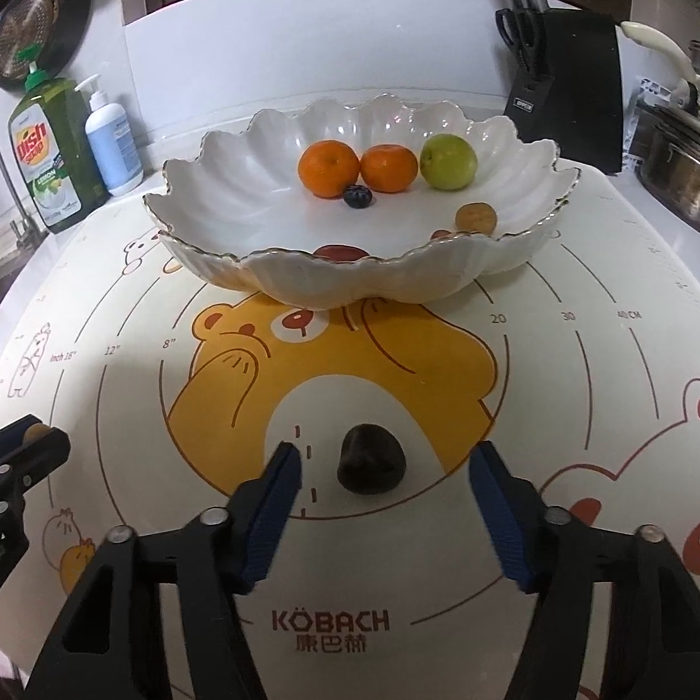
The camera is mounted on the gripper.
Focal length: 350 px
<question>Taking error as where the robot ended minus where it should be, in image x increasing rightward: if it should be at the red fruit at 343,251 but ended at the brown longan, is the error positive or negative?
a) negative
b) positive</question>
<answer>b</answer>
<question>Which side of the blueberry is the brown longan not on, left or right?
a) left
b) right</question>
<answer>a</answer>
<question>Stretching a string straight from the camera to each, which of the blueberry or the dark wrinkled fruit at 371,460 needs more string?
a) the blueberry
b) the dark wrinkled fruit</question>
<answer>a</answer>
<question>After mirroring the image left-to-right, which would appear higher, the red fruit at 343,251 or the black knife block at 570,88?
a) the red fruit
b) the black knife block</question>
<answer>b</answer>
